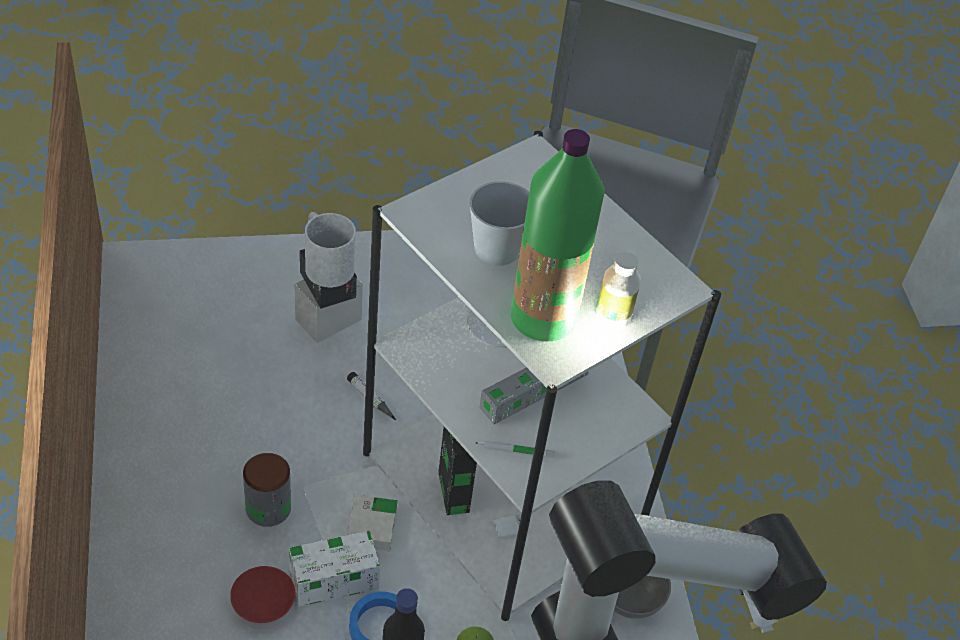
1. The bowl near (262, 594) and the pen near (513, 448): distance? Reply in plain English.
Straight-line distance, the bowl near (262, 594) to the pen near (513, 448): 0.48 m.
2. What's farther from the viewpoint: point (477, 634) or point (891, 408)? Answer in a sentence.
In terms of distance to the camera, between point (477, 634) and point (891, 408) the larger belongs to point (891, 408).
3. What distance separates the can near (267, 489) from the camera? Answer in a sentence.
From where the picture was taken, the can near (267, 489) is about 2.17 m away.
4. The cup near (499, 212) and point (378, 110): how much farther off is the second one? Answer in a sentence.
Subtracting the depth of the cup near (499, 212) from that of point (378, 110) gives 2.09 m.
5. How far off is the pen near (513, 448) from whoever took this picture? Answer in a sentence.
The camera is separated from the pen near (513, 448) by 2.02 m.
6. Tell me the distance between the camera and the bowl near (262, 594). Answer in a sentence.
Relative to the camera, the bowl near (262, 594) sits at a depth of 2.17 m.
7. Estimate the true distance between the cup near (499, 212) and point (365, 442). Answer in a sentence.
The 3D distance between the cup near (499, 212) and point (365, 442) comes to 0.61 m.
